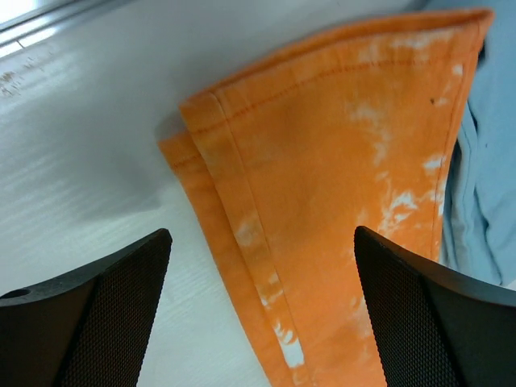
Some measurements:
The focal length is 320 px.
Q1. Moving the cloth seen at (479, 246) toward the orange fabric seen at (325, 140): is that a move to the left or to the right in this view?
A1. left

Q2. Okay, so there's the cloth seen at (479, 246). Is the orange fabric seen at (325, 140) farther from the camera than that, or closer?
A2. closer

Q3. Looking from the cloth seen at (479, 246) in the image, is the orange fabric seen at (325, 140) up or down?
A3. up

